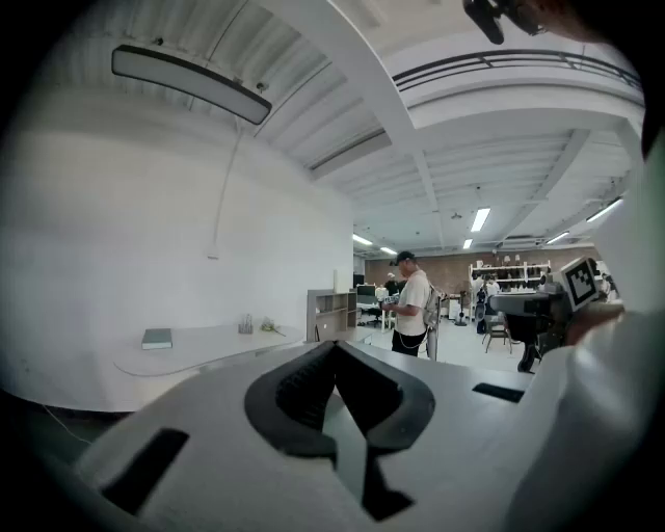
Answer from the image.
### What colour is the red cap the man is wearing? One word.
Black

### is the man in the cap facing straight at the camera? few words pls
No, he's side-on

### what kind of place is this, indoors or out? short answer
Indoors, a workshop or lab space

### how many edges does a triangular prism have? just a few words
Nine edges

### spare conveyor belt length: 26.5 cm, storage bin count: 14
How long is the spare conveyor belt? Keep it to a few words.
26.5 cm

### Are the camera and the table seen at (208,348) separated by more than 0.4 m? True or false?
true

